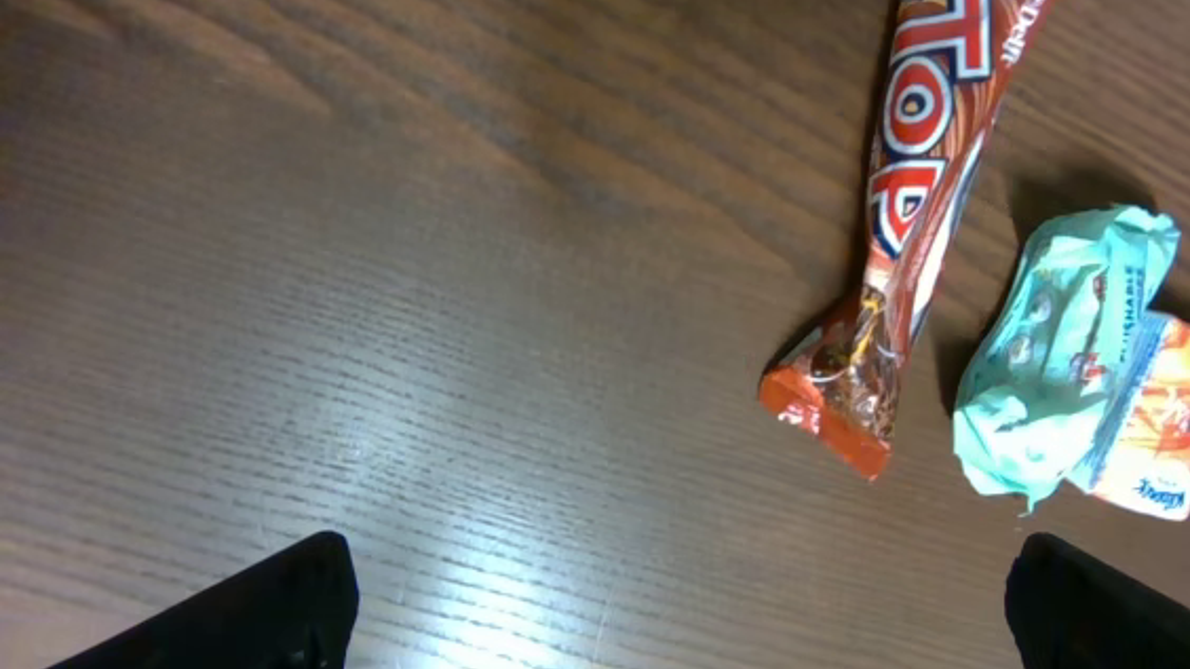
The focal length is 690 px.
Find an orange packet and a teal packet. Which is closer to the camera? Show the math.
Orange packet: at (973, 3), depth ~ 21.5 cm
Teal packet: at (1043, 378), depth ~ 24.5 cm
Depths: 21.5 < 24.5
Answer: orange packet
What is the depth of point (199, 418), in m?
0.226
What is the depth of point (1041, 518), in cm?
29.5
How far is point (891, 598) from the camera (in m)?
0.289
